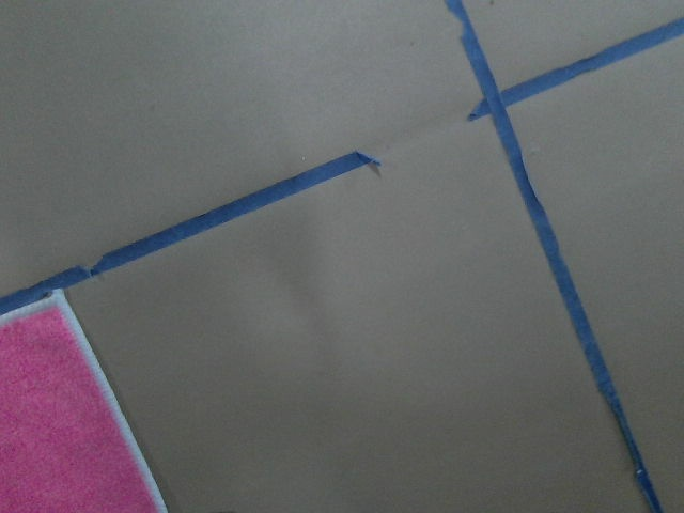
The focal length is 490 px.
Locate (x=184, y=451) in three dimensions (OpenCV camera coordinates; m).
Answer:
(-0.099, 0.123, 0.308)

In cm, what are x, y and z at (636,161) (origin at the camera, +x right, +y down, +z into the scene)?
(18.6, -5.9, 31.3)

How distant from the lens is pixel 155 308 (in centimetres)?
30.5

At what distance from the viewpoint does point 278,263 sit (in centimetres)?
30.7

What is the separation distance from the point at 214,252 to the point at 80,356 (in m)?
0.102

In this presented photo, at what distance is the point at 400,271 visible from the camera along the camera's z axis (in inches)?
12.18

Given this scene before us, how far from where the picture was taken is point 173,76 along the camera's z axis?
30.1cm

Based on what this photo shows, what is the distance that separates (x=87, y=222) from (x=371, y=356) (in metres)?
0.193

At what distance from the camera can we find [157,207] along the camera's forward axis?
11.93 inches

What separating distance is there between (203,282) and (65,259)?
0.278ft

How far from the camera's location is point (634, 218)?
31.4 centimetres

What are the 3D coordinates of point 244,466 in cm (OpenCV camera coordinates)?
(-6.2, 13.3, 31.0)

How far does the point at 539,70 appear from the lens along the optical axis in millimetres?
308

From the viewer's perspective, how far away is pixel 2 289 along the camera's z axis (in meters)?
0.301

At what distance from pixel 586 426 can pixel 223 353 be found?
0.236m

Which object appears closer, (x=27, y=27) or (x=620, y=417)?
(x=27, y=27)

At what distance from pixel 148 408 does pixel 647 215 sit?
33.7 cm

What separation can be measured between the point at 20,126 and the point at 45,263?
84 millimetres

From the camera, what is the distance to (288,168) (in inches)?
12.00
